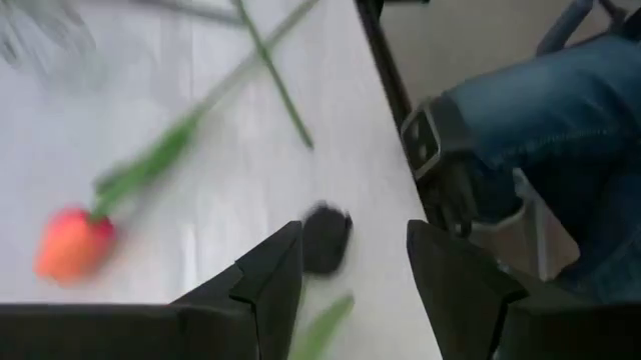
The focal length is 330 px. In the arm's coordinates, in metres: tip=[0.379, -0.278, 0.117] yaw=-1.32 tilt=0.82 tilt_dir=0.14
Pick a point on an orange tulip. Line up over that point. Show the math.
Orange tulip: at (70, 245)
Going straight down, the gripper lands at: (317, 291)
Offset right in the image: about -0.150 m
Offset up in the image: about 0.020 m
Image right, in the arm's axes = (cos(yaw), sin(yaw)) = (cos(-1.32), sin(-1.32)) = (0.248, -0.969)
Image up, in the arm's axes = (-sin(yaw), cos(yaw)) = (0.969, 0.248)
Move = offset right * image right + offset up * image up = -0.150 * (0.248, -0.969) + 0.020 * (0.969, 0.248) = (-0.018, 0.150) m
Target = tip + move = (0.379, -0.278) + (-0.018, 0.150) = (0.361, -0.128) m
Length of the move = sqrt((-0.018)^2 + 0.150^2) = 0.151 m
Lined up before moving (within 0.02 m)? 0.151 >= 0.02, so no
